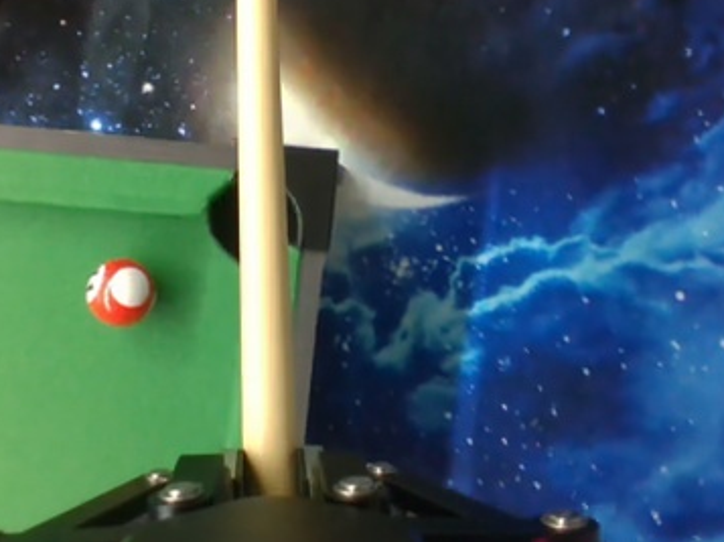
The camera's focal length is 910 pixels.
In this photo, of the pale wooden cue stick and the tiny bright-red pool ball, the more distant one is the tiny bright-red pool ball.
